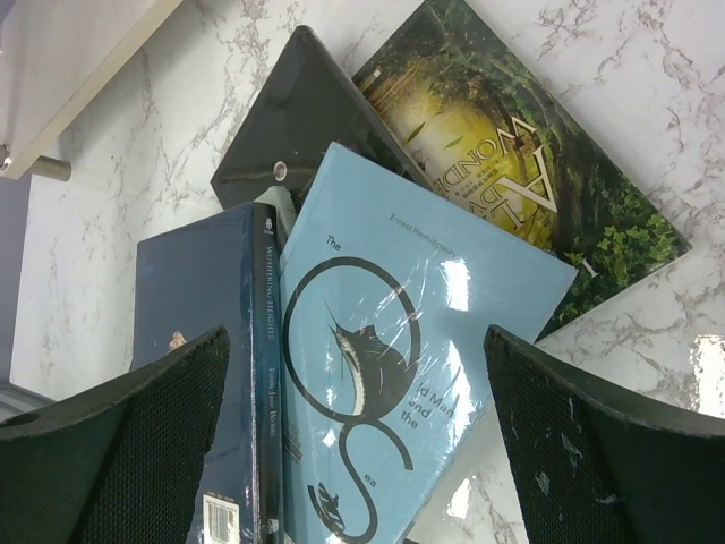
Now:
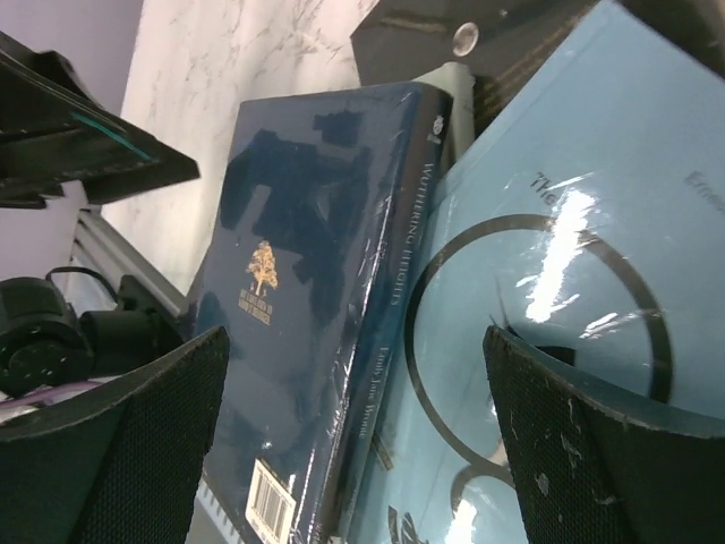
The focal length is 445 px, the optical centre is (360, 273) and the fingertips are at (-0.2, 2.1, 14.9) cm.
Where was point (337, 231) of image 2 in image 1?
[223, 305]
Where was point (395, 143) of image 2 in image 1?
[246, 240]
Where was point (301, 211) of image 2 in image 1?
[197, 301]
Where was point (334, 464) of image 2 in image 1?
[259, 466]
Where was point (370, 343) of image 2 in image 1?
[261, 367]
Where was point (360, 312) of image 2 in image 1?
[250, 349]
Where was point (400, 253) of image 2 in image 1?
[265, 304]
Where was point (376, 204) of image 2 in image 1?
[243, 279]
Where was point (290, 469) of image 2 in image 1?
[229, 483]
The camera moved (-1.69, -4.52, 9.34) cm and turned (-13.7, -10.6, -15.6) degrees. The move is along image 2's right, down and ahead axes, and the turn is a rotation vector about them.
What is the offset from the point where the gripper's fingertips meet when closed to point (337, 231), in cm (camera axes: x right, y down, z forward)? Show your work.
Match in image 1: (223, 305)
Lens distortion: small
Without the rotation = (223, 305) rotated by (13.7, 10.6, 15.6) degrees = (318, 173)
Shift in y = 173 - 231 = -58 px
Pixels from centre = 173 - 273 = -100 px
Depth = (focal length * move down - pixels from centre * move ahead) / shift = (445 * (-4.52) - (-100) * 9.34) / (-58) = (-2011.4 - (-934)) / (-58) = -1077.4 / (-58) = 18.6 cm
Right of the camera = (x - centre x) * depth / focal length = (337 - 360) * 18.6 / 445 = -1.0 cm
Down from the camera = (y - centre y) * depth / focal length = (231 - 273) * 18.6 / 445 = -1.8 cm
From the fingertips = (right, down, depth) - fingertips = (-1.0, -1.8, 18.6) - (-0.2, 2.1, 14.9) = (-0.8, -3.9, 3.7) cm
Between the fingers? no
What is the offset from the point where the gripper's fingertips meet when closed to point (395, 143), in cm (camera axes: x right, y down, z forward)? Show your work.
Match in image 1: (246, 240)
Lens distortion: small
Without the rotation = (246, 240) rotated by (13.7, 10.6, 15.6) degrees = (354, 113)
Shift in x = 354 - 395 = -41 px
Pixels from centre = 354 - 360 = -6 px
Depth = (focal length * move right - pixels from centre * move ahead) / shift = (445 * (-1.69) - (-6) * 9.34) / (-41) = (-752.05 - (-56.04)) / (-41) = -696.01 / (-41) = 17.0 cm
Right of the camera = (x - centre x) * depth / focal length = (395 - 360) * 17.0 / 445 = 1.3 cm
Down from the camera = (y - centre y) * depth / focal length = (143 - 273) * 17.0 / 445 = -5.0 cm
From the fingertips = (right, down, depth) - fingertips = (1.3, -5.0, 17.0) - (-0.2, 2.1, 14.9) = (1.5, -7.1, 2.1) cm
Between the fingers? no
